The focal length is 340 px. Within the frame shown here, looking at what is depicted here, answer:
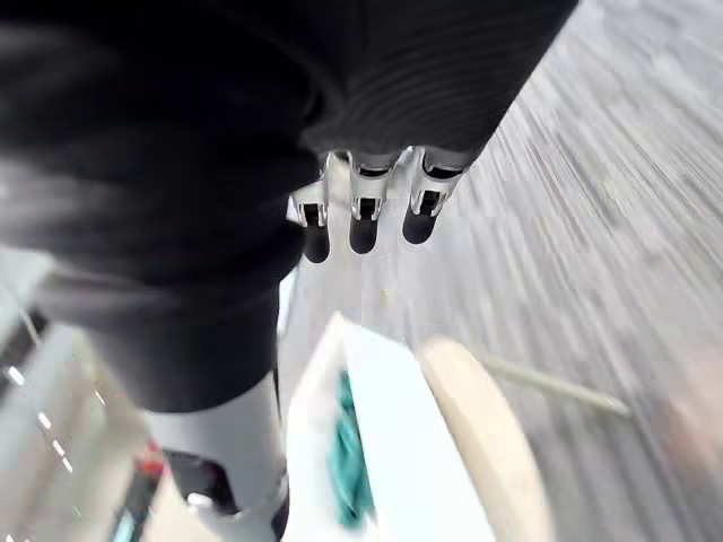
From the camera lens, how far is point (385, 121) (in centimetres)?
6.9

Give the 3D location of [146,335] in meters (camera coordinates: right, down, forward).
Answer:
(-0.033, 0.008, 0.055)

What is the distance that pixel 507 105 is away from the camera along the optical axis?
2.89 inches

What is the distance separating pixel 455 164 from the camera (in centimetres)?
9.9

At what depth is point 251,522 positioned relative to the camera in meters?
0.081

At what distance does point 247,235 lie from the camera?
0.179 feet

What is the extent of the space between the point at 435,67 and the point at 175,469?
0.313 feet

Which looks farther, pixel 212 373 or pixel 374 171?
pixel 374 171

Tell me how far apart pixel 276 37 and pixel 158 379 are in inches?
2.27

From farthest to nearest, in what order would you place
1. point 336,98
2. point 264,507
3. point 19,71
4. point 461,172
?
point 461,172 > point 264,507 > point 336,98 > point 19,71

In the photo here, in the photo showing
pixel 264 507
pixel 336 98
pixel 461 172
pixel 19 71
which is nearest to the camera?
pixel 19 71

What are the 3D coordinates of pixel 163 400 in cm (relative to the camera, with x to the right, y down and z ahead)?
(-3.5, 2.1, 6.3)

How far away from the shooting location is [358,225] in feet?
0.586

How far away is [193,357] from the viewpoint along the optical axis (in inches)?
2.33

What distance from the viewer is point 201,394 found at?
6.4cm

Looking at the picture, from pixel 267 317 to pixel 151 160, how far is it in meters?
0.033

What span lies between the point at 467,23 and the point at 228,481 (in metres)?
0.099

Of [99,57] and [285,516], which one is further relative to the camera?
[285,516]

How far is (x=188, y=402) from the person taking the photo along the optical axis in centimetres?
6.4

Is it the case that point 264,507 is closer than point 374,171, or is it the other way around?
point 264,507

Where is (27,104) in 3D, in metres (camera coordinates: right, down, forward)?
(-0.036, -0.020, 0.037)

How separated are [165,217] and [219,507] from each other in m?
0.067
